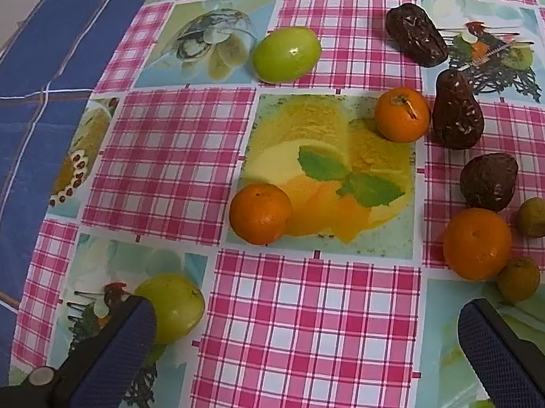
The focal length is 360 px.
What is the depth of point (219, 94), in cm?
26.6
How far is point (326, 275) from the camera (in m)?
0.20
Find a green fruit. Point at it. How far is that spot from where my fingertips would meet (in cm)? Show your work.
Where the fingertips would meet: at (303, 286), depth: about 13.1 cm
Green fruit: at (286, 54), depth: about 23.4 cm
Forward = object depth - fingertip depth = 23.4 - 13.1 = 10.3 cm
Right of the fingertips: about -1.2 cm
Down from the fingertips: about -12.8 cm
Straight-line distance = sqrt(forward^2 + right^2 + down^2) = sqrt(10.3^2 + (-1.2)^2 + (-12.8)^2) = 16.5 cm
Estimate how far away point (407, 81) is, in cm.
24.8
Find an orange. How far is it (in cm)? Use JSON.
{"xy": [477, 239], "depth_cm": 16.8}
